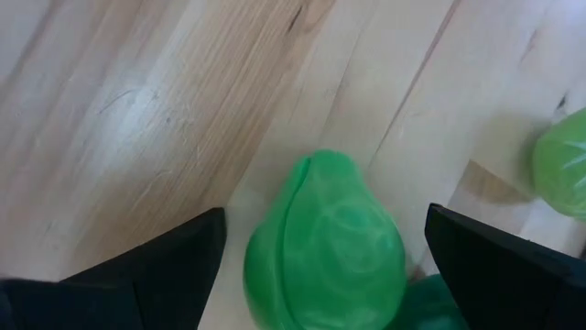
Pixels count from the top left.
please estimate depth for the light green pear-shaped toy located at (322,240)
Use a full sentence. The range from the camera to the light green pear-shaped toy located at (322,240) is 3.0 in.
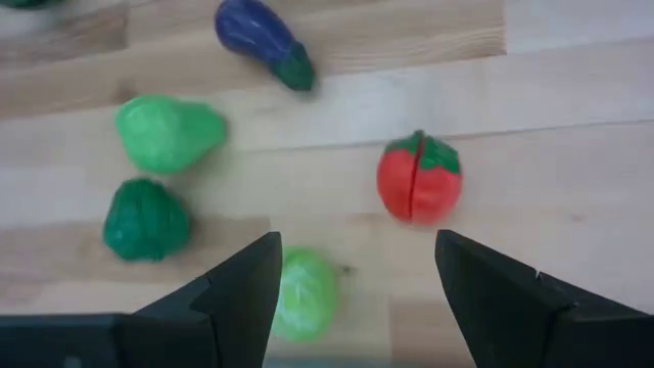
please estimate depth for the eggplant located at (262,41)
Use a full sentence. The range from the camera to the eggplant located at (262,41) is 7.5 in.
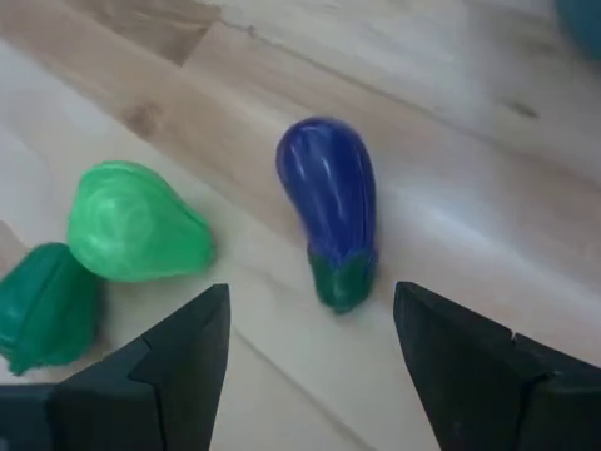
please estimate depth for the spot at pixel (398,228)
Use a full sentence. The range from the camera to the spot at pixel (398,228) is 6.5 in.
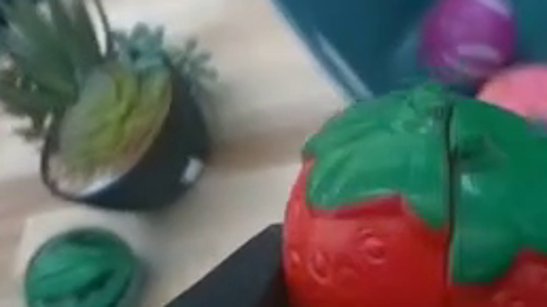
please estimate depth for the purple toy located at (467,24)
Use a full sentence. The range from the camera to the purple toy located at (467,24) is 12.6 in.
